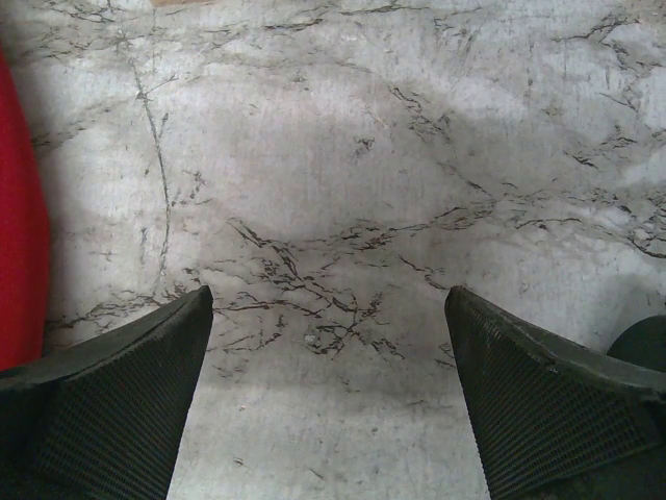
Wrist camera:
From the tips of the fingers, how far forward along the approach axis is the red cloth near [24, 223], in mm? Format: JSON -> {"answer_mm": 34}
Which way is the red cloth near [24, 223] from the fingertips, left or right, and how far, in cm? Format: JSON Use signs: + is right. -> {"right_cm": -12.3}
